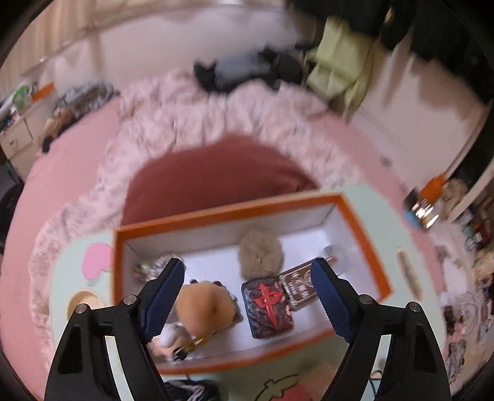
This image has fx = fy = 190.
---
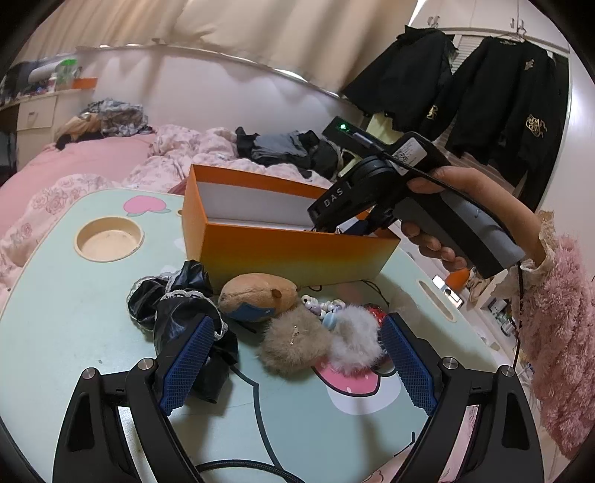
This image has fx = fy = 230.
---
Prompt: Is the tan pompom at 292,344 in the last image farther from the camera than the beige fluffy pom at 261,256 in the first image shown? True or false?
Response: False

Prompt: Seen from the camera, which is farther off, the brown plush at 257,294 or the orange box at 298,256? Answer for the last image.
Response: The orange box

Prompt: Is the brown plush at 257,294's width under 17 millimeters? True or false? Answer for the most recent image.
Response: False

